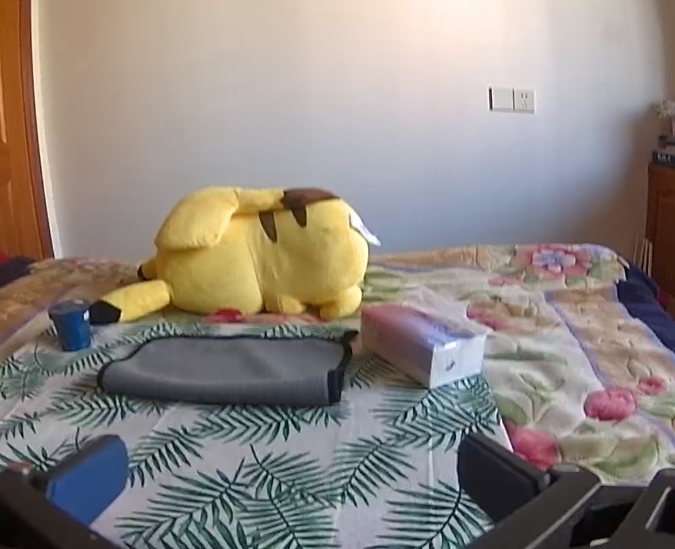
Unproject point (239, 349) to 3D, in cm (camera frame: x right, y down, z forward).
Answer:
(-13.2, 10.0, 65.8)

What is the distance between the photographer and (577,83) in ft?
5.369

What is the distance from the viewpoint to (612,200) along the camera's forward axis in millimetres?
1735

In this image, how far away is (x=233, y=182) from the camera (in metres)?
1.891

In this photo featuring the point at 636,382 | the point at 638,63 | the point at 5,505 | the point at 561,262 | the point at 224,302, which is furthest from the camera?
the point at 638,63

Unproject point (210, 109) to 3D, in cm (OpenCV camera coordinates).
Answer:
(-47.5, -64.2, 181.4)

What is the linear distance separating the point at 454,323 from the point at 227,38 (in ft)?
5.200

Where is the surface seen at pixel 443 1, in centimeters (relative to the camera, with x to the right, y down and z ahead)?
(40.2, -100.8, 162.0)

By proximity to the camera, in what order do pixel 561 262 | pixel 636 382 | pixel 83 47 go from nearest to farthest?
pixel 636 382, pixel 561 262, pixel 83 47

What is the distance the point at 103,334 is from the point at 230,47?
1392 mm

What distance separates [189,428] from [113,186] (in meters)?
1.731

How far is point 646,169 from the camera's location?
1.677m

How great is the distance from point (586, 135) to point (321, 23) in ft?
3.483

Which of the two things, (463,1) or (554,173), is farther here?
(554,173)

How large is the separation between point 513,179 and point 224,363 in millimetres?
1478

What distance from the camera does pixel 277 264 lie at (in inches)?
33.64

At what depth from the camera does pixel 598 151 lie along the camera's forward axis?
5.553 feet

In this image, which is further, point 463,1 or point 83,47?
point 83,47

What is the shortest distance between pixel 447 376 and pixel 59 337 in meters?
0.558

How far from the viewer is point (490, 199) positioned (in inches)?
70.93

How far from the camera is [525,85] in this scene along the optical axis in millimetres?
1670

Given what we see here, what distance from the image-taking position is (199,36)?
1.734m

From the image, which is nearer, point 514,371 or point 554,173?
point 514,371
